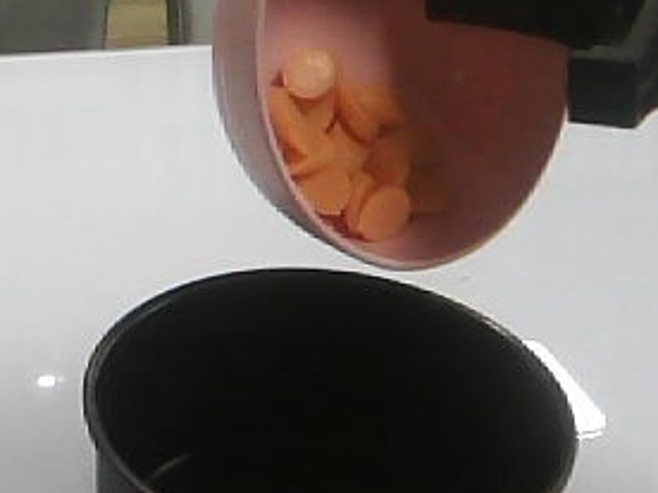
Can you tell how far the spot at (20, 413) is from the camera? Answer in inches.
Approx. 20.3 in.
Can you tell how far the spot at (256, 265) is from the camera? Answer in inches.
Approx. 25.7 in.
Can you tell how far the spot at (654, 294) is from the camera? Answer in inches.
Approx. 26.3 in.
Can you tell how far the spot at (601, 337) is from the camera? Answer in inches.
Approx. 24.5 in.
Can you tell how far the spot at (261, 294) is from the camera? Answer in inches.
Approx. 18.5 in.
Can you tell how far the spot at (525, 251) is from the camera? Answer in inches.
Approx. 27.4 in.
